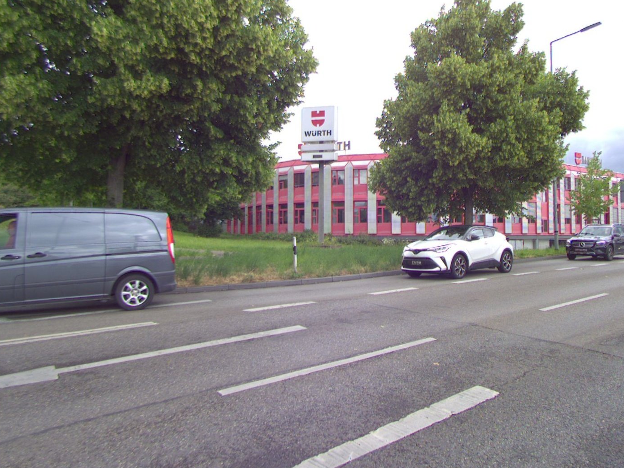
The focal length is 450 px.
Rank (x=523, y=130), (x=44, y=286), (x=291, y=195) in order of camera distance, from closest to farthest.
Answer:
(x=44, y=286)
(x=523, y=130)
(x=291, y=195)

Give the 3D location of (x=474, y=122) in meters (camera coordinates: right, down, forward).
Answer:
(6.89, -4.53, 18.31)

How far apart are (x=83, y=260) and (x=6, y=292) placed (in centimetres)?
119

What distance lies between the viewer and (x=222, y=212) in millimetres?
47169

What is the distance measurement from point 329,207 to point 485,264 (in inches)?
1113

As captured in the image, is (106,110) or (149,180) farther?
(149,180)

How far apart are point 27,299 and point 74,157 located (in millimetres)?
5879

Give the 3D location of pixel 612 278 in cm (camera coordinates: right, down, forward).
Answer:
(818, 116, 1169)

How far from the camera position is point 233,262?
12522 mm

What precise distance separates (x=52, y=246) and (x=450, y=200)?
50.8 ft

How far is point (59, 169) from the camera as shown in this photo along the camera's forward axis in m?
12.1

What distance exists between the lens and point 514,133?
16.2 meters

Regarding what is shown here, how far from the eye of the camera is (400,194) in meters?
20.1

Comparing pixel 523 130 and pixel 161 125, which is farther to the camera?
pixel 523 130

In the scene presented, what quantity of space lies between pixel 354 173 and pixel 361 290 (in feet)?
102

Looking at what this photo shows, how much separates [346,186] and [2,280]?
111 ft

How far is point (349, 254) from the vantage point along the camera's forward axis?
14.6m

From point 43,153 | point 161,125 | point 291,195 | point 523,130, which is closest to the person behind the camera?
point 161,125

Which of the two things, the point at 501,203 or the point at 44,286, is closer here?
the point at 44,286

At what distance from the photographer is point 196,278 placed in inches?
442

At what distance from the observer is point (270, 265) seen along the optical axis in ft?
45.3

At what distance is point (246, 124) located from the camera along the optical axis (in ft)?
37.1

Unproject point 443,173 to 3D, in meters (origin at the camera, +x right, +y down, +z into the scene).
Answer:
(5.21, -2.29, 17.16)
